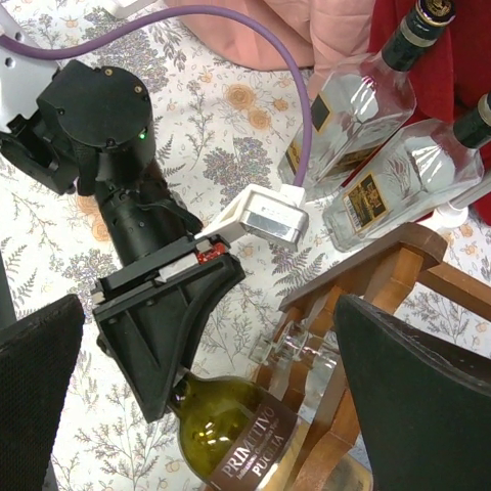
Suppose the photo fades out column by column, beginning on the left. Is the wine bottle @ x=363, y=104 gone before the middle of the picture? Format: JSON Answer: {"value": "no"}
To move the wine bottle @ x=363, y=104 away from the middle of the image, do I slide it left or right? Format: JSON Answer: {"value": "right"}
